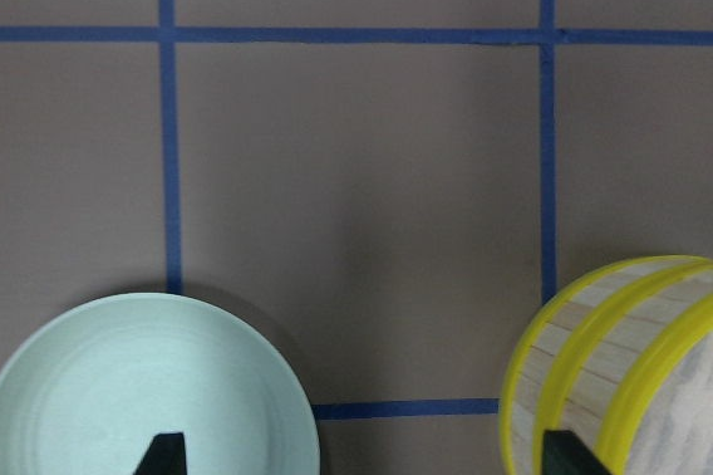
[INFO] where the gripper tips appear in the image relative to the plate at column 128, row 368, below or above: below
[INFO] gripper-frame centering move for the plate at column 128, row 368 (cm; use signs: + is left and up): [+13, -5]
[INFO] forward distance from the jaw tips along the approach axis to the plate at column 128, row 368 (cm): 20
